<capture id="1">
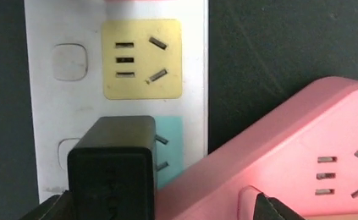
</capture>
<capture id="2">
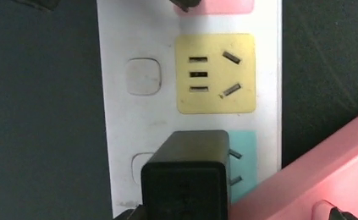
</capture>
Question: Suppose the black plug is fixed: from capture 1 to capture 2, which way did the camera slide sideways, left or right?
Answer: Left

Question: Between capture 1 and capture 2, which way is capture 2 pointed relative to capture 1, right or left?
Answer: Left

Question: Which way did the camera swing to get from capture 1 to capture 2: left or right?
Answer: Left

